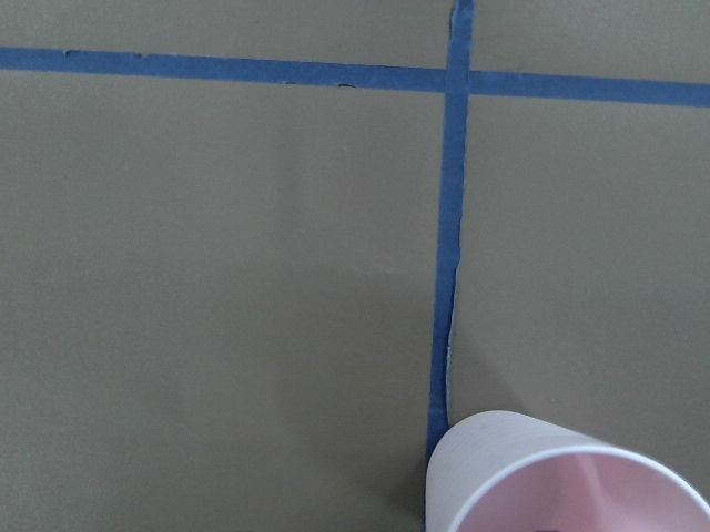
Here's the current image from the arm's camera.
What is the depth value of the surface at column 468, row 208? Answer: Roughly 21.5 centimeters from the viewpoint.
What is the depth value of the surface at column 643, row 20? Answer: Roughly 21.7 centimeters from the viewpoint.
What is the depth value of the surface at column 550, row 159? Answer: Roughly 21.5 centimeters from the viewpoint.
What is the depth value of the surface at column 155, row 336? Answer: Roughly 21.5 centimeters from the viewpoint.
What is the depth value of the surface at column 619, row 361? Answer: Roughly 21.1 centimeters from the viewpoint.
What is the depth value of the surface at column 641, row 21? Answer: Roughly 21.7 centimeters from the viewpoint.
